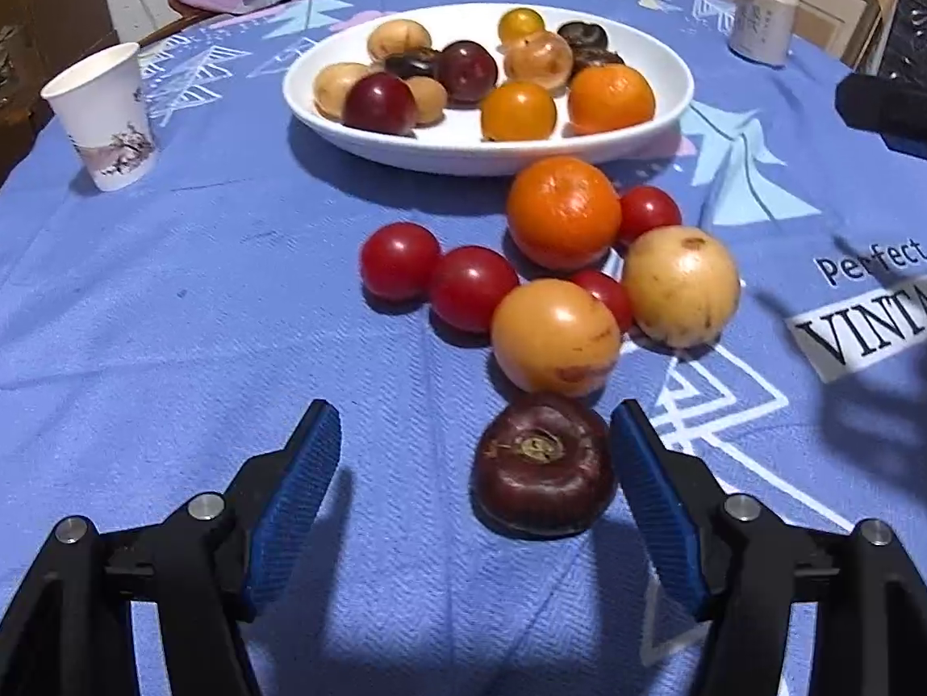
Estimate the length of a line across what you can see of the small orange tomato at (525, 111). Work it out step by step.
True size ~ 3.7 cm
Opposite edges: (480, 111), (556, 111)
Size in the image = 556 - 480 = 76 px
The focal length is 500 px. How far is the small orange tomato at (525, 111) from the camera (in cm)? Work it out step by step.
Distance from the camera = focal length * true size / size in the image = 500 * 3.7 / 76 = 24.3 cm
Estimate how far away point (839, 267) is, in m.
0.199
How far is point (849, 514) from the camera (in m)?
0.118
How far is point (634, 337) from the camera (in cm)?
17.4
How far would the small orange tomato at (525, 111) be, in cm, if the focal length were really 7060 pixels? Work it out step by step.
Distance from the camera = focal length * true size / size in the image = 7060 * 3.7 / 76 = 343.7 cm
